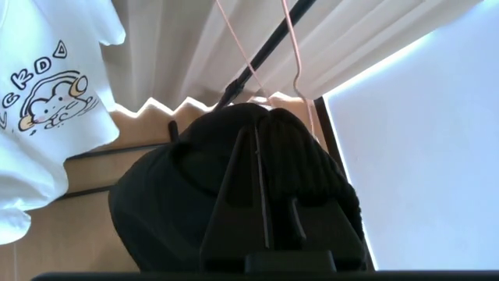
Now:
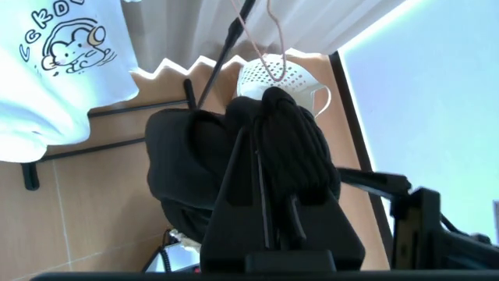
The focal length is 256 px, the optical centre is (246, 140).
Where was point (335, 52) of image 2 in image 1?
[320, 98]
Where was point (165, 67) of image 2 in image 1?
[150, 106]
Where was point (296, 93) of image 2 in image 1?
hidden
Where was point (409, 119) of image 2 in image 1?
[394, 168]
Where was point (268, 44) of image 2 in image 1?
[258, 89]
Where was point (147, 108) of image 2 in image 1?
[128, 151]
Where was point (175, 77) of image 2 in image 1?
[159, 118]
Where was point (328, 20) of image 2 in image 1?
[316, 70]
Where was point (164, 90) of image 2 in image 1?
[147, 131]
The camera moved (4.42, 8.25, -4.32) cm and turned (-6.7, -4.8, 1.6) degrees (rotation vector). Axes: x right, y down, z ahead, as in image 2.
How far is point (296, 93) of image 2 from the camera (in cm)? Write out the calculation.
In image 1: hidden, so can't triangulate
Depth by eye ≈ 140.0 cm
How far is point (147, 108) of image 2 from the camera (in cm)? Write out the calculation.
In image 1: (128, 151)
Lens distortion: small
Corrected for the turn = (128, 151) rotated by (6.7, 4.8, -1.6) degrees = (153, 124)
Parallax in y = 124 - 108 = 16 px
Pixels from centre = 124 - 140 = -16 px
Depth = (focal length × move down - pixels from centre × move ahead) / parallax = (256 × 8.25 - (-16) × (-4.32)) / 16 = (2112 - 69.12) / 16 = 2042.88 / 16 = 127.7 cm
